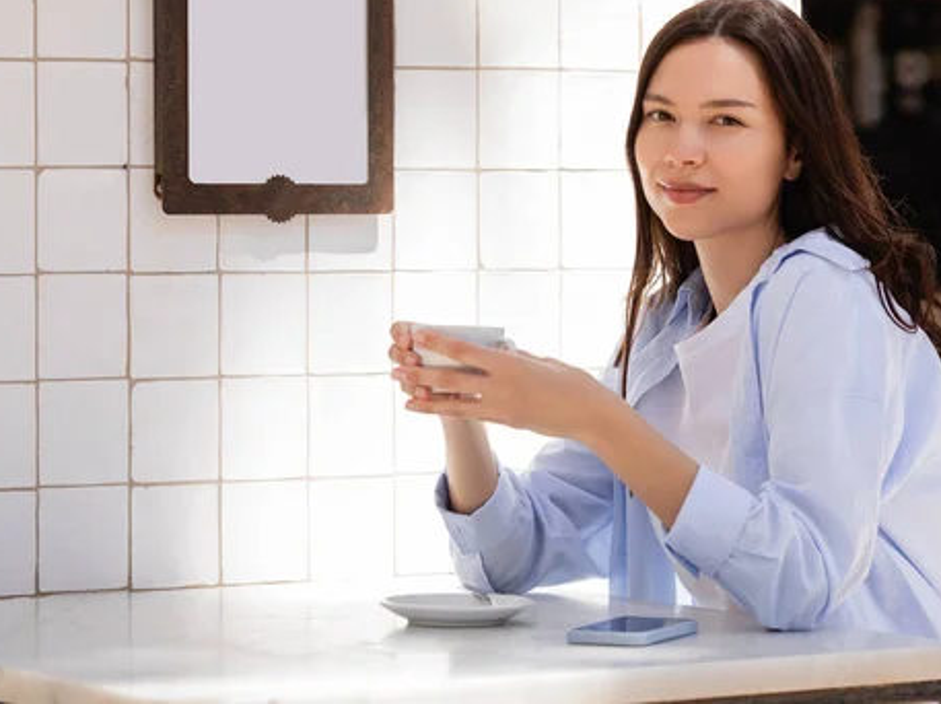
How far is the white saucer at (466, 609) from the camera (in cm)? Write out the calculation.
Edge pixels: (382, 606), (532, 606)
Real span across the line of sight ~ 16.7 cm
Span in the image = 532 - 382 = 150 px
Focal length ~ 3110 px
Distance = focal length * real span / span in the image = 3110 * 16.7 / 150 = 346.2 cm
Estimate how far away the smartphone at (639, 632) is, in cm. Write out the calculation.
Edge pixels: (567, 632), (696, 632)
Real span across the line of sight ~ 13.8 cm
Span in the image = 696 - 567 = 129 px
Distance = focal length * real span / span in the image = 3110 * 13.8 / 129 = 332.7 cm
